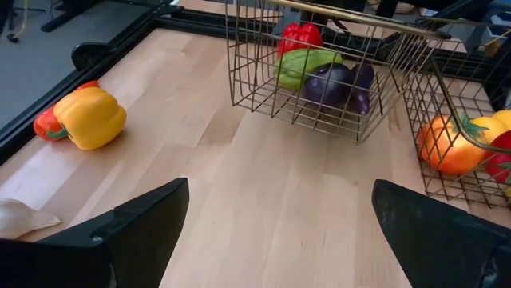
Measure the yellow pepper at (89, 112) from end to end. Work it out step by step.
Actual size ≈ 8.4 cm
Opposite edges: (77, 146), (99, 88)
Apparent size = sqrt((99 - 77)^2 + (146 - 88)^2) = 62 px
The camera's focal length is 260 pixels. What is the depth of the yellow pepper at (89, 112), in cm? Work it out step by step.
Distance from the camera = focal length * actual size / apparent size = 260 * 8.4 / 62 = 35.2 cm
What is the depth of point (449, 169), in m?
0.335
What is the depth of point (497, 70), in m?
0.479
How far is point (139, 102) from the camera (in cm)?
43.4
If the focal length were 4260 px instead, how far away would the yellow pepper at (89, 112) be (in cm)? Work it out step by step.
Distance from the camera = focal length * actual size / apparent size = 4260 * 8.4 / 62 = 577.2 cm
